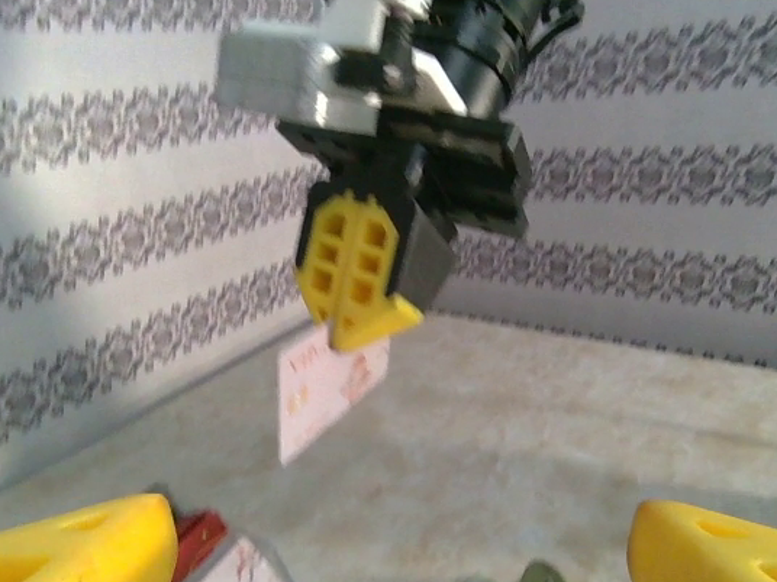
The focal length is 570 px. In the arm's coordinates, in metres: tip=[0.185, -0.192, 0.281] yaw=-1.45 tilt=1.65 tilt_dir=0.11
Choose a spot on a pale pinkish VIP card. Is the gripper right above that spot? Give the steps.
Pale pinkish VIP card: pixel (323, 380)
Spot straight below the gripper: below the picture
Gap right in the picture ~ -0.036 m
Gap up in the picture ~ 0.138 m
Picture right, in the arm's axes = (cos(yaw), sin(yaw)) = (cos(-1.45), sin(-1.45)) = (0.121, -0.993)
Picture up, in the arm's axes = (-sin(yaw), cos(yaw)) = (0.993, 0.121)
Move = gap right * picture right + gap up * picture up = -0.036 * (0.121, -0.993) + 0.138 * (0.993, 0.121) = (0.133, 0.052) m
New position = tip + move = (0.185, -0.192) + (0.133, 0.052) = (0.318, -0.140) m
Distance to move = sqrt(0.133**2 + 0.052**2) = 0.143 m
Lined up (within 0.02 m)? 0.143 >= 0.02, so no
